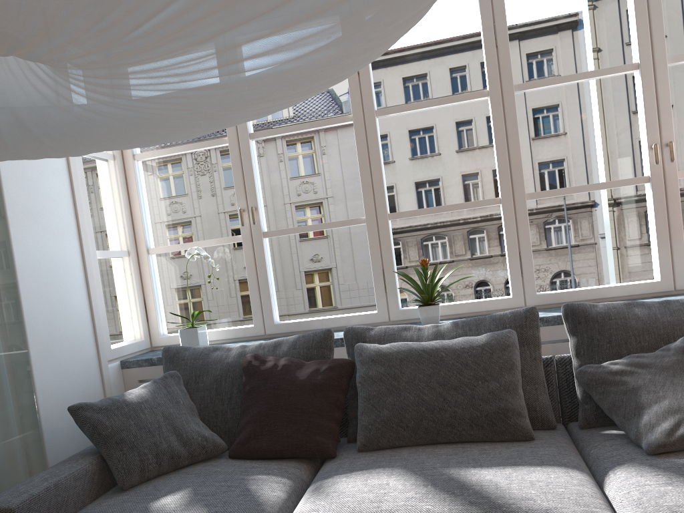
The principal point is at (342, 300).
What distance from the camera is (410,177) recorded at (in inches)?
2288

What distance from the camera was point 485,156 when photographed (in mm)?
55094

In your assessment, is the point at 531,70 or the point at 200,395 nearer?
the point at 200,395

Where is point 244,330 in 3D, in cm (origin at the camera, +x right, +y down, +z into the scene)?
(-54, 17, 326)

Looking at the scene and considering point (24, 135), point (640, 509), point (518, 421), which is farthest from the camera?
point (518, 421)

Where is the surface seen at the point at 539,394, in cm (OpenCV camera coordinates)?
(77, 36, 230)

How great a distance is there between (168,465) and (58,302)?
3.12 feet

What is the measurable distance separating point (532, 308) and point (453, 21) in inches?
1043

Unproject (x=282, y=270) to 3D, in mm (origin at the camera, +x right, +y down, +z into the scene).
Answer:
(-6241, -3138, 61668)

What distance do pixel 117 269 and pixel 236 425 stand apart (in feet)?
121

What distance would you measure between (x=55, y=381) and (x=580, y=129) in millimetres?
55315

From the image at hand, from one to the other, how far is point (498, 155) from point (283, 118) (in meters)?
59.9

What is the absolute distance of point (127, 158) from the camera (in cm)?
331

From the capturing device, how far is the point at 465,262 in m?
56.8

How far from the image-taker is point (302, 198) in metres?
60.6

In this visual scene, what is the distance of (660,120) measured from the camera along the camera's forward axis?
277 cm

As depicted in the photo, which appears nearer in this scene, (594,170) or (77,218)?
(77,218)

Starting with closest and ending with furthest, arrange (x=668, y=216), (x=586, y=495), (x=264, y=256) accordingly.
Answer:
1. (x=586, y=495)
2. (x=668, y=216)
3. (x=264, y=256)

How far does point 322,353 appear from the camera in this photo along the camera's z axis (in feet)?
8.38

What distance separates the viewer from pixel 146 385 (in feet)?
8.17

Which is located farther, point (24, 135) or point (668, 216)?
point (668, 216)

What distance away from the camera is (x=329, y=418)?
2313 millimetres

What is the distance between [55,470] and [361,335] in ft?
4.17
